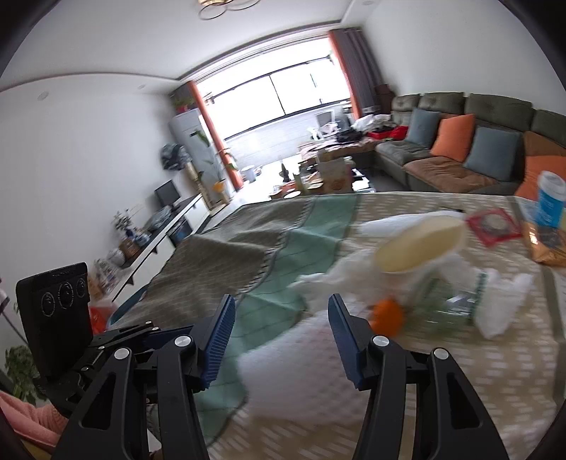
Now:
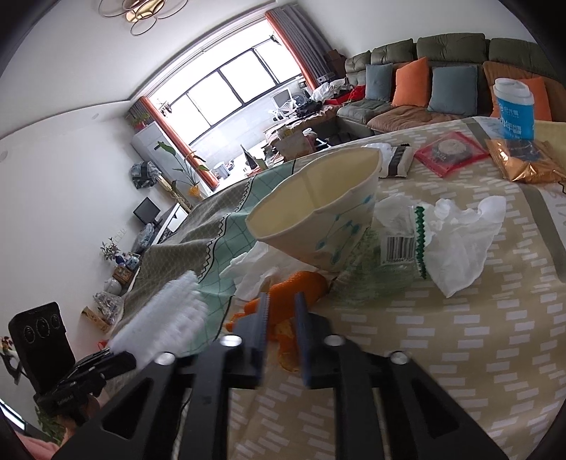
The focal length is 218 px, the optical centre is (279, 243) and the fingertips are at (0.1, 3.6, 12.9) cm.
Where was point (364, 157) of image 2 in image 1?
[450, 225]
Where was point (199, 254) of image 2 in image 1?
[254, 259]
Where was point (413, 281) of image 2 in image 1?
[462, 325]
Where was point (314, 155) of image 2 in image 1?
[377, 196]
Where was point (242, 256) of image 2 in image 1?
[319, 275]
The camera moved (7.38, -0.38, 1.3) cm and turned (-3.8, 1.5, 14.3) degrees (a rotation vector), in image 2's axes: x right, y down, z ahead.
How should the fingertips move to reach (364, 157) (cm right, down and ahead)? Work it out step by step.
In image 1: (450, 225)
Lens distortion: too large to triangulate
Estimated depth ≈ 11.5 cm
Right of the camera ≈ 5.0 cm
Down from the camera ≈ -5.1 cm
Offset = (right, down, depth) − fingertips = (5.0, -5.1, 11.5) − (0.1, 3.6, 12.9) = (4.9, -8.7, -1.4) cm
Would closing now pinch that exact spot? no
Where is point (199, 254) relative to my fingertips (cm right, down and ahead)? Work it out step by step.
In image 1: (254, 259)
Lens distortion: too large to triangulate
Estimated depth ≈ 29.0 cm
Right of the camera ≈ -11.1 cm
Down from the camera ≈ 1.6 cm
Offset = (right, down, depth) − fingertips = (-11.1, 1.6, 29.0) − (0.1, 3.6, 12.9) = (-11.2, -2.0, 16.1) cm
Would closing now pinch that exact spot? no
